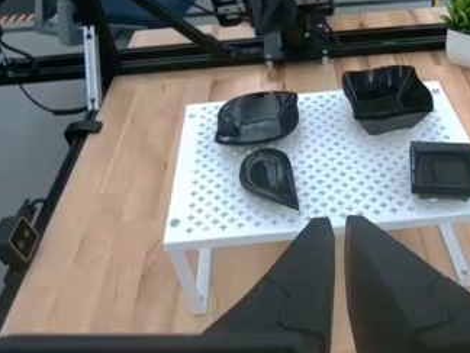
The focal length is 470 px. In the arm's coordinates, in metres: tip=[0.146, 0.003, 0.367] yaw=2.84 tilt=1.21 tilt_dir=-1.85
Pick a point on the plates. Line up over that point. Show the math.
Plates: at (269, 175)
Where the gripper would land: below the picture
Offset right in the picture ~ -0.053 m
Offset up in the picture ~ 0.258 m
Picture right, in the arm's axes = (cos(yaw), sin(yaw)) = (cos(2.84), sin(2.84)) = (-0.955, 0.297)
Picture up, in the arm's axes = (-sin(yaw), cos(yaw)) = (-0.297, -0.955)
Move = offset right * picture right + offset up * picture up = -0.053 * (-0.955, 0.297) + 0.258 * (-0.297, -0.955) = (-0.026, -0.262) m
Goal = tip + move = (0.146, 0.003) + (-0.026, -0.262) = (0.120, -0.259) m
Length of the move = sqrt((-0.026)**2 + (-0.262)**2) = 0.263 m
Lined up before the move (within 0.02 m)? 0.263 >= 0.02, so no
